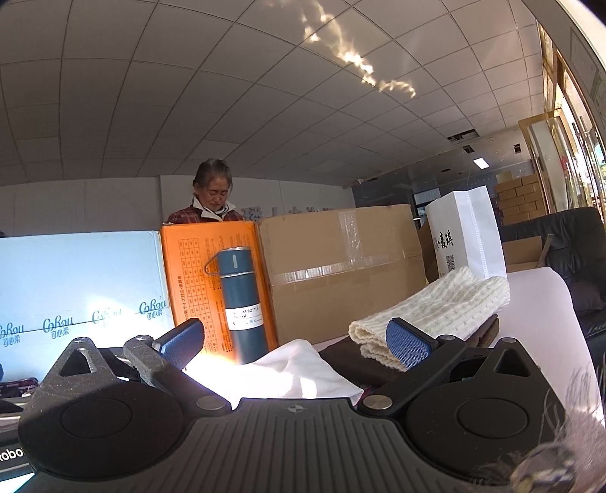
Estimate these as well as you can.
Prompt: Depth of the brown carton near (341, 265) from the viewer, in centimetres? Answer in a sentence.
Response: From the lens, the brown carton near (341, 265) is about 60 cm away.

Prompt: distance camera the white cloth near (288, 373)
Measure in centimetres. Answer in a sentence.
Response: The depth of the white cloth near (288, 373) is 32 cm.

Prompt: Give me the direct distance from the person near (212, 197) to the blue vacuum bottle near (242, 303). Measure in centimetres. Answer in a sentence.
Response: distance from the person near (212, 197) to the blue vacuum bottle near (242, 303) is roughly 82 cm

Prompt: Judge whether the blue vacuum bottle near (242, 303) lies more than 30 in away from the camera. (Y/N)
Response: N

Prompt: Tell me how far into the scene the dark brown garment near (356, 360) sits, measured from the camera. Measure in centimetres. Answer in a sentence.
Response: Looking through the camera, the dark brown garment near (356, 360) is about 34 cm away.

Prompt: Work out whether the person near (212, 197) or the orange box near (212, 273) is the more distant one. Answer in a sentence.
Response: Measured from the camera, the farther of the person near (212, 197) and the orange box near (212, 273) is the person.

